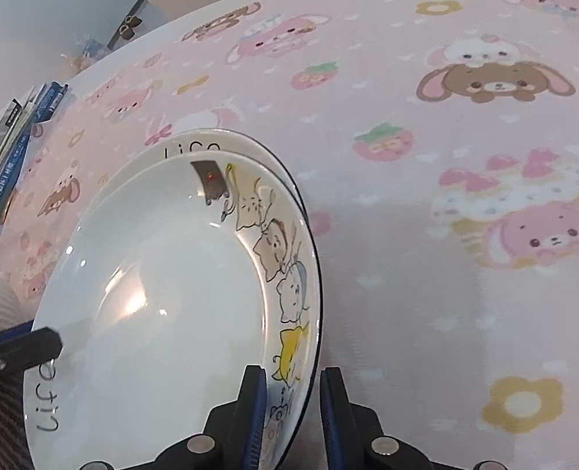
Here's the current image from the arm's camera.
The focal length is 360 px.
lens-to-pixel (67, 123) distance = 0.42m.
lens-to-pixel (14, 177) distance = 0.46m.
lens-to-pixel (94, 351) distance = 0.19m.
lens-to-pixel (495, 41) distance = 0.18m.
